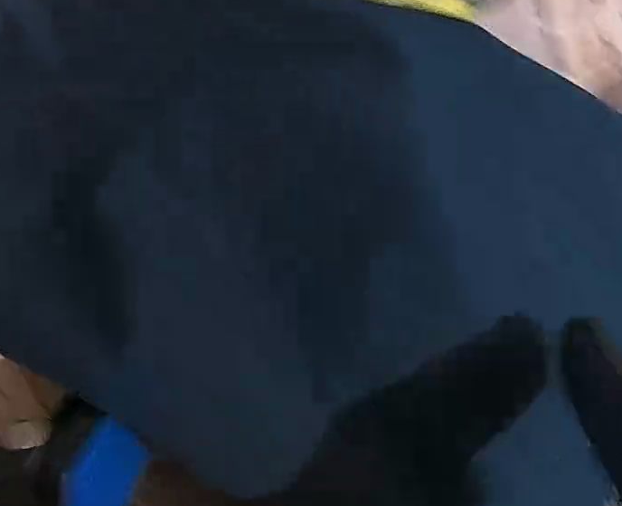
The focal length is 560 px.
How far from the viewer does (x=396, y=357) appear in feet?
0.34

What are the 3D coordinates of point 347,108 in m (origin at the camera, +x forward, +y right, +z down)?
(0.107, 0.007, -0.029)

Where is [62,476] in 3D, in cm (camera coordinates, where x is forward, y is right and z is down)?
(7.3, -3.8, 3.5)

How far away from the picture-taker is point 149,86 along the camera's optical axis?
0.373 feet

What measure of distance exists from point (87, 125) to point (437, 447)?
0.10 m

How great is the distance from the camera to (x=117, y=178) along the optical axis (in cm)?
10.7

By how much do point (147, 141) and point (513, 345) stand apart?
3.35 inches

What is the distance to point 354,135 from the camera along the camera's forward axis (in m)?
0.11

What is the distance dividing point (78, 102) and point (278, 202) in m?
0.05

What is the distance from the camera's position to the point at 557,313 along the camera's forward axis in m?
0.12

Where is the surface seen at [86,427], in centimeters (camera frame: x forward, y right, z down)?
(8.8, -3.9, 3.1)

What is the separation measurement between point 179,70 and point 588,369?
0.339 ft

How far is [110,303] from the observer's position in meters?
0.10

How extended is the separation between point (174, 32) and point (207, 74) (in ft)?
0.06

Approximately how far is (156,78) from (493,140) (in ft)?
0.25

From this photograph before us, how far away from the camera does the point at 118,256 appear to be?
0.10 metres

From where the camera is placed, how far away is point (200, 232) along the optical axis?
109mm

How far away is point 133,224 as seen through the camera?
105 mm
